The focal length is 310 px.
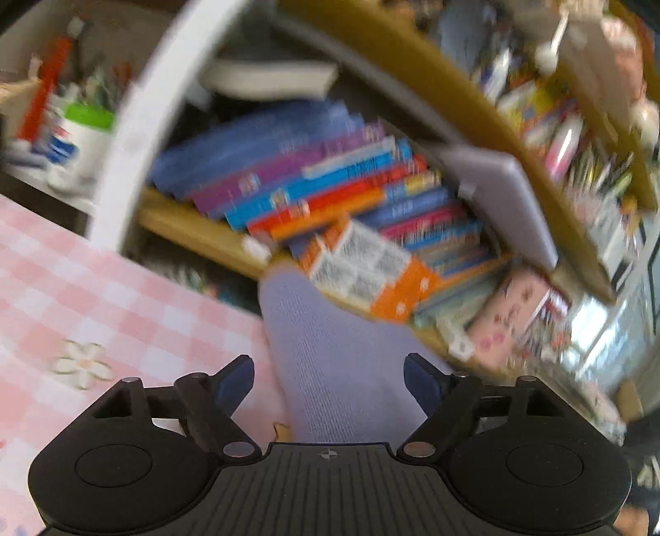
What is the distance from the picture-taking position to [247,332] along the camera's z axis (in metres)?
0.261

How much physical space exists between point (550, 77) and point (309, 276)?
0.516 m

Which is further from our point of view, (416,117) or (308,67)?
(416,117)

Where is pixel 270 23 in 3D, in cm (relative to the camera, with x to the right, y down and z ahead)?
(-7.7, -33.7, 28.4)

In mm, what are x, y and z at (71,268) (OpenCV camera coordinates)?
(-204, -14, 180)

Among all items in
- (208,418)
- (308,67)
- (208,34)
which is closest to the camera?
(208,418)

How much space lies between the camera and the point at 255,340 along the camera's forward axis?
0.258 meters

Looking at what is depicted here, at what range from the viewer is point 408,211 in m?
0.386

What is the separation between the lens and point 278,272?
28.5 centimetres

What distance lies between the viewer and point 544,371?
0.507 m

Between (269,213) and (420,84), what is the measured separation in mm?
245

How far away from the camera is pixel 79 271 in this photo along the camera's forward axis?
0.184 metres

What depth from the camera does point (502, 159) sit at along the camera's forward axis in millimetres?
271

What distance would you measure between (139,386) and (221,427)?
0.123 feet

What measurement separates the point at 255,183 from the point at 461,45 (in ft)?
0.980

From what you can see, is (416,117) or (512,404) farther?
(416,117)

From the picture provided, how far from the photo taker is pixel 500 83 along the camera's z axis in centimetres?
29.1
